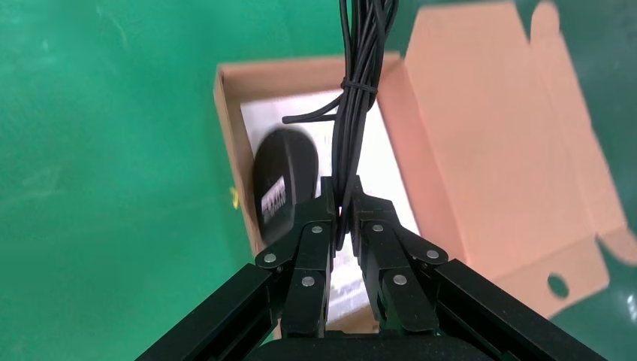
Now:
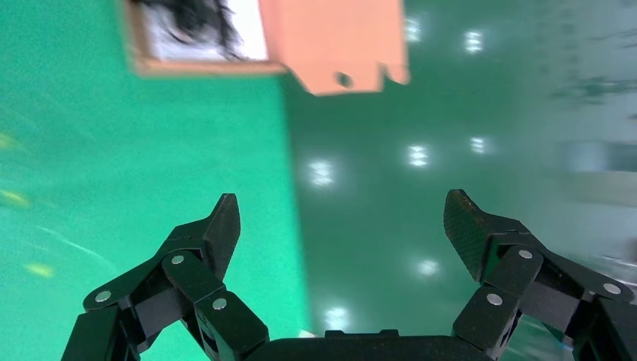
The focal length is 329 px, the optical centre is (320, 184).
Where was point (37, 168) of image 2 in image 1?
out of view
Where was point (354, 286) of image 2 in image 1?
out of view
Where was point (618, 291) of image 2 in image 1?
on the gripper
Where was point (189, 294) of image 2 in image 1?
on the gripper
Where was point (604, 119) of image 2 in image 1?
out of view
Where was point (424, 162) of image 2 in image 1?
out of view
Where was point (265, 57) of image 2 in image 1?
hidden
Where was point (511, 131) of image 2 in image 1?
out of view
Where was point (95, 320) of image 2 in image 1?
on the gripper
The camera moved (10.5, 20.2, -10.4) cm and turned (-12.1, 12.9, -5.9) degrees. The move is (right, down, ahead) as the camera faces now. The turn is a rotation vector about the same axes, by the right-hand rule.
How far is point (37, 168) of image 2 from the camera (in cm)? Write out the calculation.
Same point in image 1: out of view, so can't triangulate
Depth ≈ 32.8 cm
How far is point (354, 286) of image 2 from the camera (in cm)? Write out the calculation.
Same point in image 1: out of view, so can't triangulate
Depth ≈ 60.9 cm
